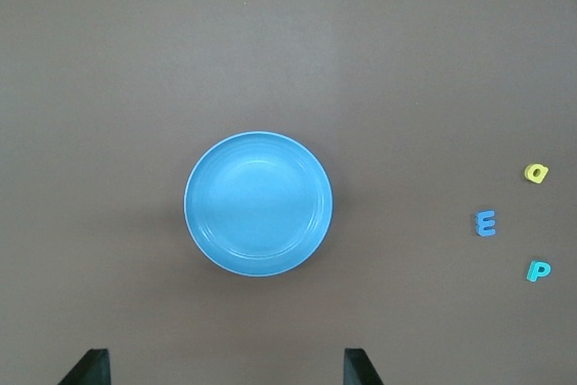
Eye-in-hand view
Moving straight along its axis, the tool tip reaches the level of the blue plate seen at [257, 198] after 39 cm.
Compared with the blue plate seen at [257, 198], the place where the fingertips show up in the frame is lower.
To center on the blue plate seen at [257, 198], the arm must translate right.
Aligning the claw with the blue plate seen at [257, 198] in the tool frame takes 2 cm to the right and 4 cm up.
